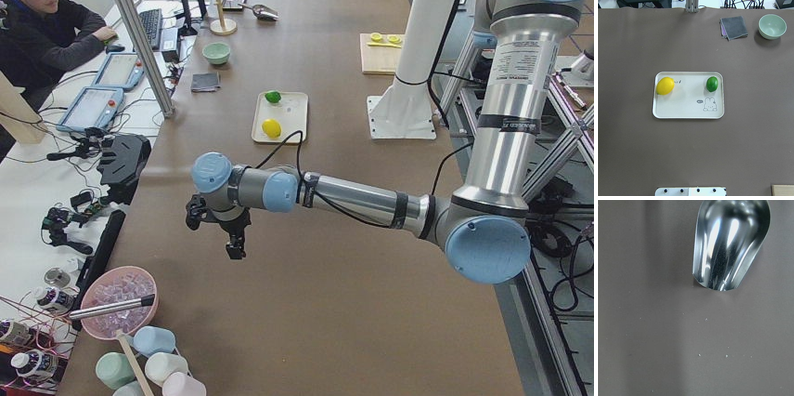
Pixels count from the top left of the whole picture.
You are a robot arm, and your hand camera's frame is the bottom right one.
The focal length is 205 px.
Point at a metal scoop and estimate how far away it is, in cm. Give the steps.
Pixel: (732, 240)
Edges: (696, 229), (762, 242)
Apparent span = √((762 − 696)² + (242 − 229)²) = 67 px
Physical span ≈ 9.3 cm
Depth = focal length × physical span ÷ apparent span = 205 × 9.3 ÷ 67 = 28.5 cm
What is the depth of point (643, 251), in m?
0.318
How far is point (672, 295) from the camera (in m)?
0.315
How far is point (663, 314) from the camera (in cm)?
31.5
